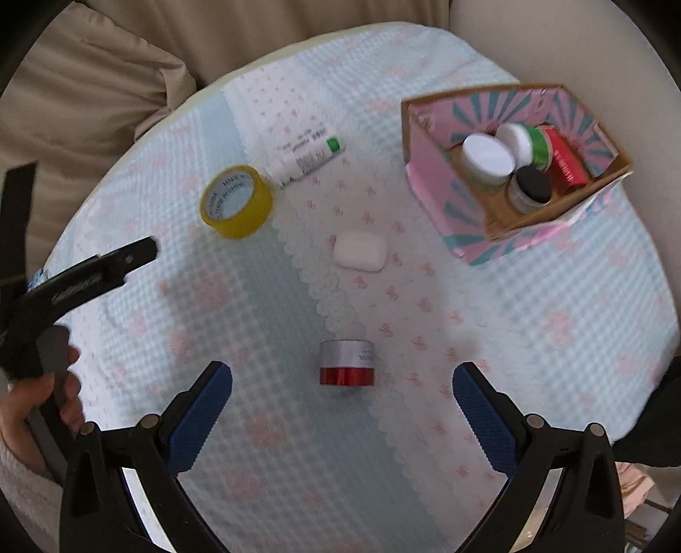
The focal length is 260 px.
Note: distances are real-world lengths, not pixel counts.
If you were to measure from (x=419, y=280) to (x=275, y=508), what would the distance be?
0.319 meters

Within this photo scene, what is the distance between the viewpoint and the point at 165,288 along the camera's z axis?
32.1 centimetres

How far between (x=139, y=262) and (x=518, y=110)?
461 millimetres

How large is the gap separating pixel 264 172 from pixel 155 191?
25.5 cm

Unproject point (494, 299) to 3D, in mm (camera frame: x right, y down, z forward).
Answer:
(164, 8, 241)

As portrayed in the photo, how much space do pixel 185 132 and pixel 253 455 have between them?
0.608 m

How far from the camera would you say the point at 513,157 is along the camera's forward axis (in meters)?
0.226

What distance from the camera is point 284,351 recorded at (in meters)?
0.270

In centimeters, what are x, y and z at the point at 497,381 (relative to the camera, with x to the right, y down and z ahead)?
(16.3, 9.3, 22.1)

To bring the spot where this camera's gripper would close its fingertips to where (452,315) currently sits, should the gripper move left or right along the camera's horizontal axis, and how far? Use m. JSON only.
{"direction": "right", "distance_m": 0.114}

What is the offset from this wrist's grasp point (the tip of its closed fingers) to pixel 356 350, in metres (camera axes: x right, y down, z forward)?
(0.013, 0.016, 0.096)

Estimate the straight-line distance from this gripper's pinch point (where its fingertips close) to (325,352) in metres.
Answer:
0.108

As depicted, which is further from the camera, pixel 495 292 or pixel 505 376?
pixel 495 292

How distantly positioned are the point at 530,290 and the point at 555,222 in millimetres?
89

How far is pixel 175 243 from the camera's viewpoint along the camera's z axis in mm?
336

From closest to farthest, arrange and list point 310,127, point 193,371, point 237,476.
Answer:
point 237,476 < point 193,371 < point 310,127

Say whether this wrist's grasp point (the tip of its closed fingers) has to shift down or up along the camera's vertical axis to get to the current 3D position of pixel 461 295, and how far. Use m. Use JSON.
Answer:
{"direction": "up", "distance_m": 0.032}

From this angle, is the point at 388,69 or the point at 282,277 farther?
the point at 388,69

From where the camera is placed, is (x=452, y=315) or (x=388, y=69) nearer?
(x=452, y=315)

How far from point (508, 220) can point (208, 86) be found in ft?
2.453

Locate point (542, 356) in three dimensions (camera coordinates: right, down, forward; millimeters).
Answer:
(222, 71, 214)

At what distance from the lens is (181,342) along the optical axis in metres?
0.296

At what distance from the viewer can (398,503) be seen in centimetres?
20.6

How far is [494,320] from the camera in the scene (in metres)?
0.237

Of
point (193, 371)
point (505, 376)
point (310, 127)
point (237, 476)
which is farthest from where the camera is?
point (310, 127)

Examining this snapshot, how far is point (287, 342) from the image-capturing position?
0.892 feet

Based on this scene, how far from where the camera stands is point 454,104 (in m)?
0.215
